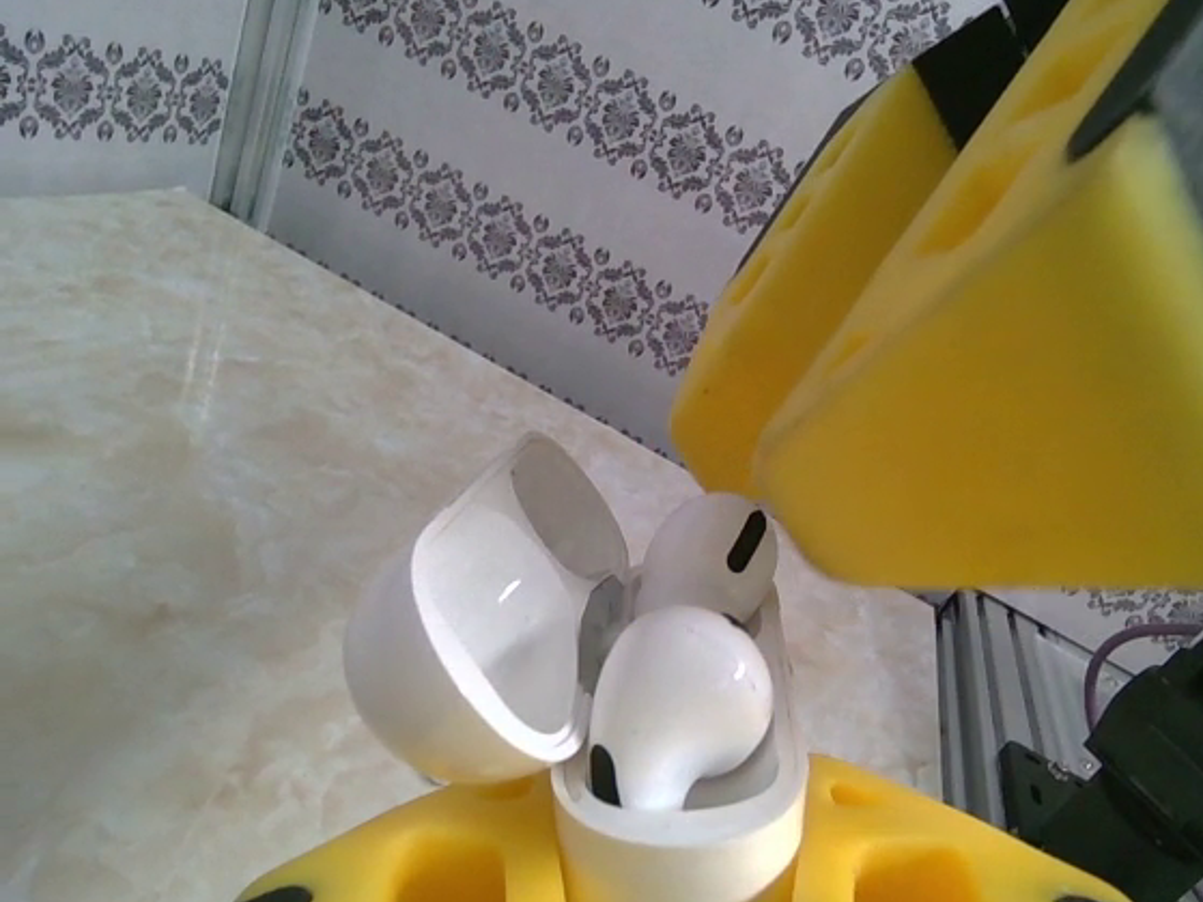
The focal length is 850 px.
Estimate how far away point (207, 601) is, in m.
0.354
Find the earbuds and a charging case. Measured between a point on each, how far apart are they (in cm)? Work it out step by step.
Earbuds: at (687, 698), depth ≈ 6.8 cm
Charging case: at (666, 885), depth ≈ 6.3 cm
Offset across the image ≈ 1.3 cm
Depth offset = 6.8 − 6.3 = 0.5 cm
Distance = √(offset across the image² + depth offset²) = √(1.3² + 0.5²) = 1.4 cm
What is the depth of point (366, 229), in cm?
75.6
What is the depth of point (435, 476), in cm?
50.9
